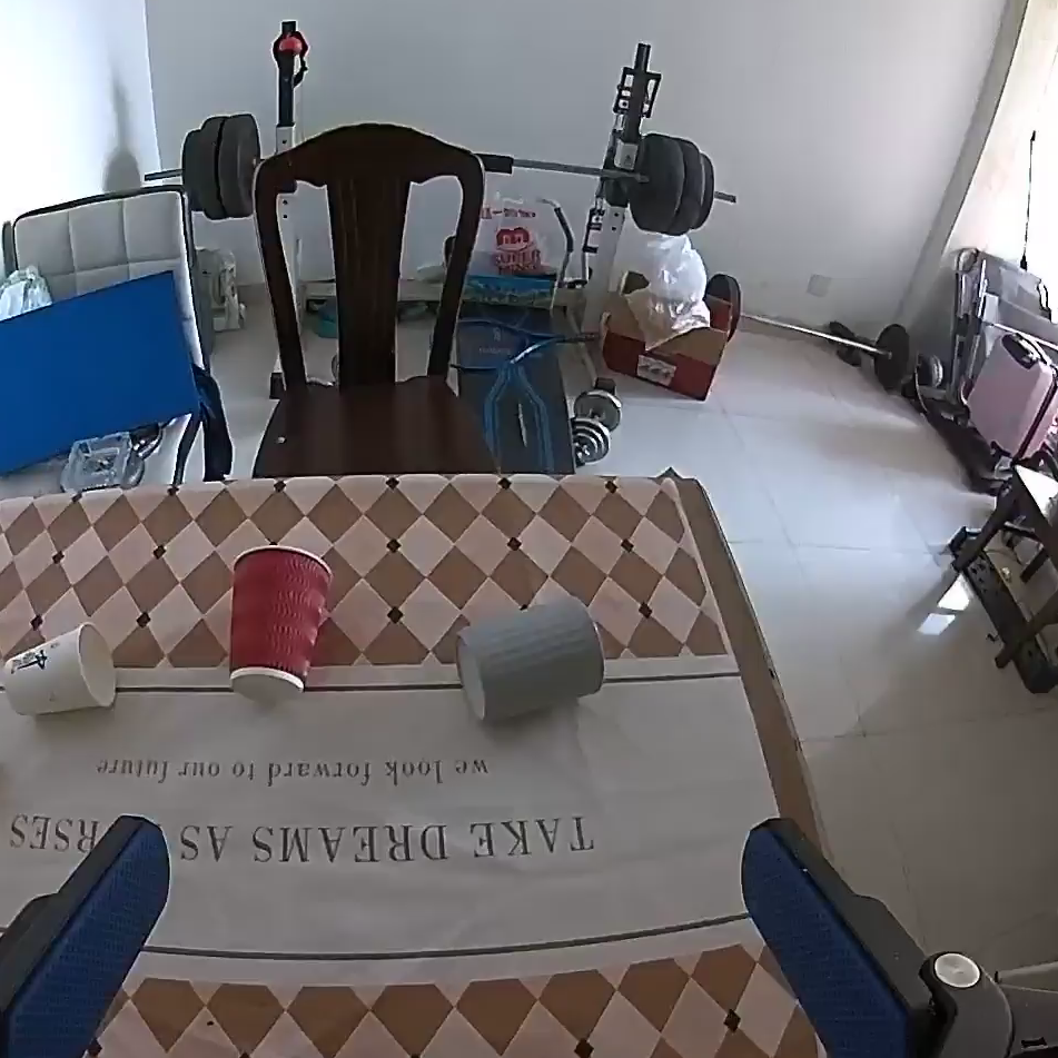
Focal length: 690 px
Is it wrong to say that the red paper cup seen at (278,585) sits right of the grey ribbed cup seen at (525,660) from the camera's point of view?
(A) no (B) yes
(B) yes
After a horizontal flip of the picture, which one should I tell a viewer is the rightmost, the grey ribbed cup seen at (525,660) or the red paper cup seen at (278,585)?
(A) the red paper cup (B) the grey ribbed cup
(A) the red paper cup
